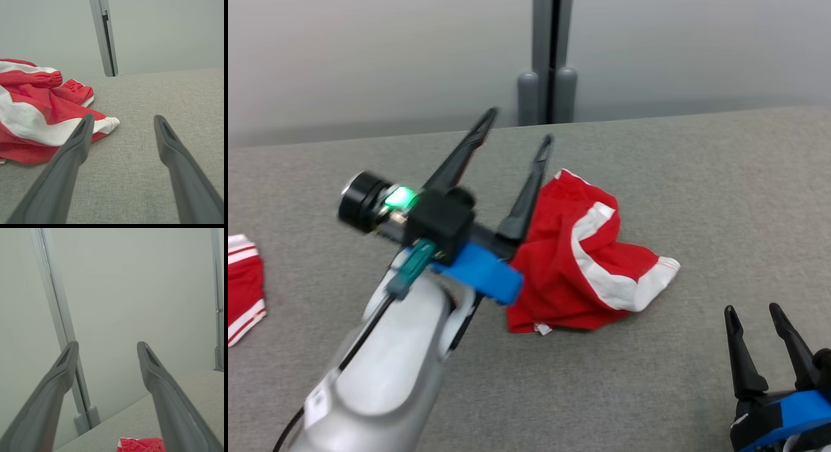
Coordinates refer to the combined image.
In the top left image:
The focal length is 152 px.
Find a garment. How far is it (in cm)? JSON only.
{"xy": [20, 112], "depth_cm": 14.8}
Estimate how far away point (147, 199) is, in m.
0.15
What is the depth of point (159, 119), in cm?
9.8
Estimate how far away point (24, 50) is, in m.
0.65
